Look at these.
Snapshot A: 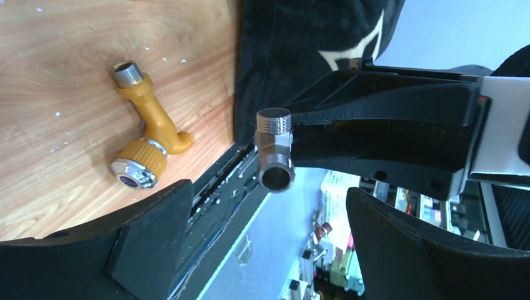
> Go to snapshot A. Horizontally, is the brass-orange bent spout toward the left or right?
Left.
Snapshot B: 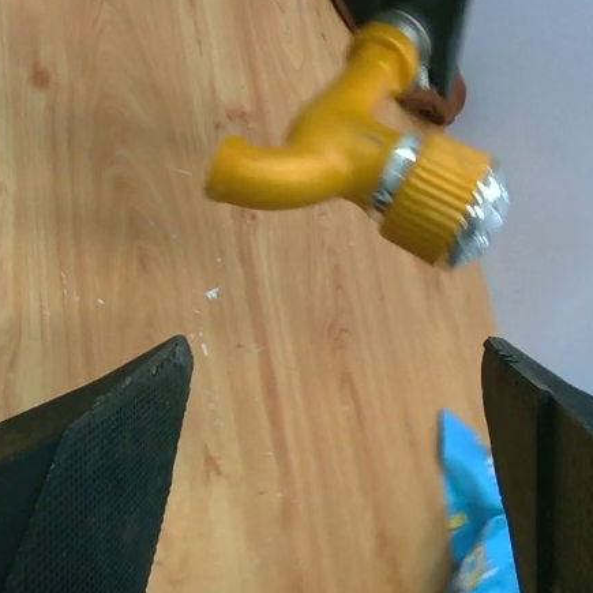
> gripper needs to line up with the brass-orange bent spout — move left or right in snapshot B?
Right.
